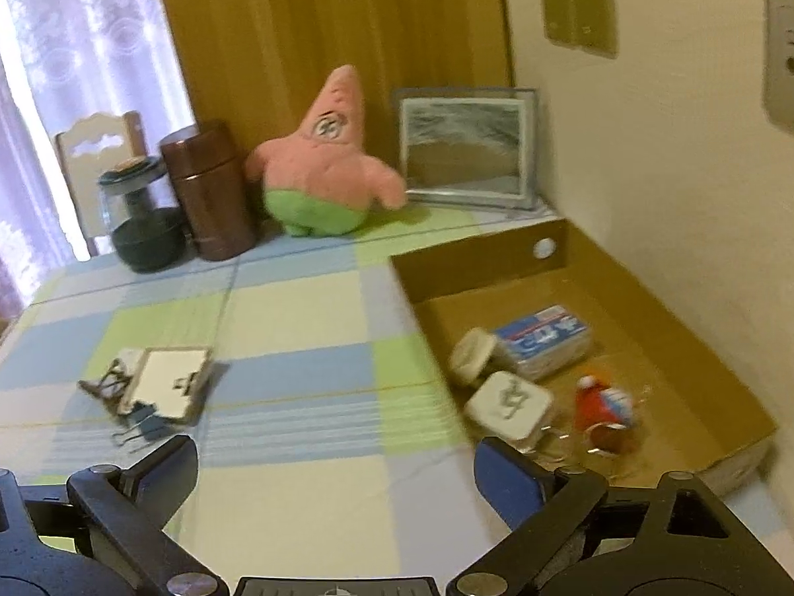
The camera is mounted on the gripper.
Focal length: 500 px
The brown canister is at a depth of 0.641 m.
